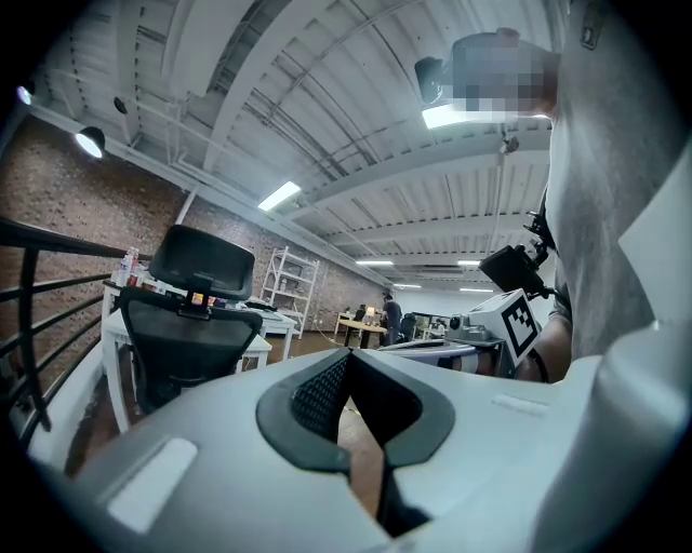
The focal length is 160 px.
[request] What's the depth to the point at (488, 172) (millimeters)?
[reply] 1589 millimeters
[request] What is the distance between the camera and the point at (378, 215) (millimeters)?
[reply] 3375 millimeters
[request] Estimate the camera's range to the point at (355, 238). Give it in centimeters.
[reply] 385.1 centimeters
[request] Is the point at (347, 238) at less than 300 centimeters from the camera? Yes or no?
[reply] no
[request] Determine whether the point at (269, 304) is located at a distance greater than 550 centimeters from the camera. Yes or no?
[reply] no
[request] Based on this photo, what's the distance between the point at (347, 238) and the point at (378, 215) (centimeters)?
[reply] 140.6 centimeters
